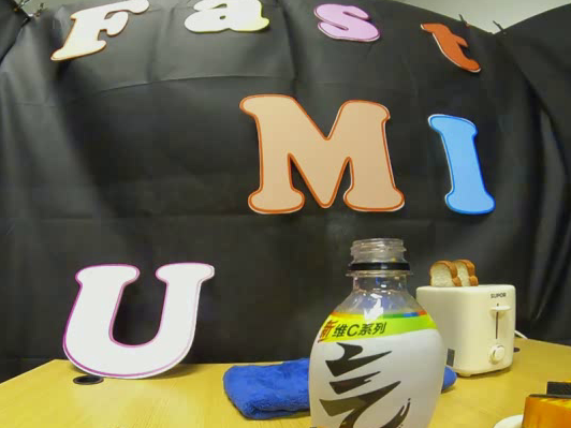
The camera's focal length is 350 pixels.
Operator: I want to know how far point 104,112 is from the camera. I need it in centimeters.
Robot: 71.2
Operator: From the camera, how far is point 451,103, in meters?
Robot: 0.935
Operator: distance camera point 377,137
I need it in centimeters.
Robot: 83.1
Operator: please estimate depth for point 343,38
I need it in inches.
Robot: 36.4
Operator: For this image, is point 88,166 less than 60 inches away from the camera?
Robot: Yes
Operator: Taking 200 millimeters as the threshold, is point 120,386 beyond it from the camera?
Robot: Yes
